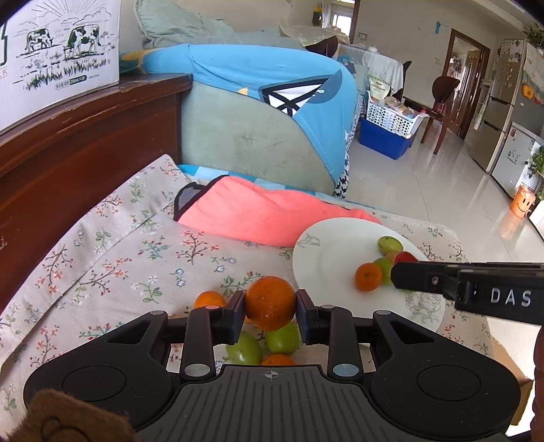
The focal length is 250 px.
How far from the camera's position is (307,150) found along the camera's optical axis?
0.42 metres

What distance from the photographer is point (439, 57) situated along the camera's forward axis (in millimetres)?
2897

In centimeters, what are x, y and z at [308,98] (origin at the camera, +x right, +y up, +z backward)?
(5.7, 21.7, -36.1)

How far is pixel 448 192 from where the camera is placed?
1394mm

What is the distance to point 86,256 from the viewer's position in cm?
25.1

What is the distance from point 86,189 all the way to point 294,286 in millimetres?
296

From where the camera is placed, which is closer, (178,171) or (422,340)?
(422,340)

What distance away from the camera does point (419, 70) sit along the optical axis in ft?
10.41

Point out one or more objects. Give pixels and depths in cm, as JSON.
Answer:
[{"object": "pink towel", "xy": [258, 214], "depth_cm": 32.8}, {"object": "dark wooden headboard", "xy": [68, 149], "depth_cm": 21.7}, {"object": "plate", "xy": [326, 258], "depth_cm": 30.4}]

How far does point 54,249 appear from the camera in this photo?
21.8cm

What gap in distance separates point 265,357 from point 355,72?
193.0 cm

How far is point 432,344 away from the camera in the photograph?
0.210 feet

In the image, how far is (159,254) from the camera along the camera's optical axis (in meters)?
0.28

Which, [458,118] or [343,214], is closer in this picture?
[343,214]

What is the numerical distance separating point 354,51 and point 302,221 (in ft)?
7.70

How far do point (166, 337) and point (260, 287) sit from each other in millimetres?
65

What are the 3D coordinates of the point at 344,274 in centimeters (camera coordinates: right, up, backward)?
(8.5, -4.7, -29.0)

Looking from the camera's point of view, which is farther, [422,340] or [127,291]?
[127,291]
